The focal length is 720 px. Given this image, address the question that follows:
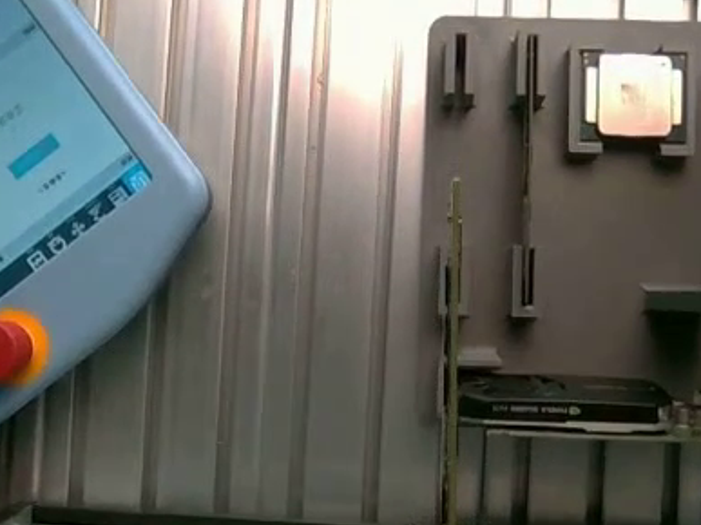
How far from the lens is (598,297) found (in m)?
0.361

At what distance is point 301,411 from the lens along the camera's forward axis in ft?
1.250

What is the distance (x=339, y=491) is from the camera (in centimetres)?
37.6

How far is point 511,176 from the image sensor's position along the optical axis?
14.59 inches

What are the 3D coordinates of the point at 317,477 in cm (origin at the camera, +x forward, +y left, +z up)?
(37.7, 1.7, -11.3)

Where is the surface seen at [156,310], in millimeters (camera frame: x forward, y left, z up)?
(394, 103, -26)

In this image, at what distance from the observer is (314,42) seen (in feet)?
1.295

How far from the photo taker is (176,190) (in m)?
0.356

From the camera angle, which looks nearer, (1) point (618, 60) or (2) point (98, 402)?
(1) point (618, 60)

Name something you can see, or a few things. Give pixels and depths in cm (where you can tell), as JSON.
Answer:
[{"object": "square silver chip", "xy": [633, 96], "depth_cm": 35.2}, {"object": "ram", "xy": [451, 375]}]

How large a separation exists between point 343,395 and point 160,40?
218 millimetres

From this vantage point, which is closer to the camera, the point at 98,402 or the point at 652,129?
the point at 652,129

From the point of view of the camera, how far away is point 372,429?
376 millimetres

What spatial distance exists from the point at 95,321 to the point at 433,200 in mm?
180

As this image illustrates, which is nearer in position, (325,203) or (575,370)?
(575,370)

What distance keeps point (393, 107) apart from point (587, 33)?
0.362 ft

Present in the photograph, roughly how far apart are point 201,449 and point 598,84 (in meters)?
0.282

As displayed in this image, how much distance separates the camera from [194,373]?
1.278 ft
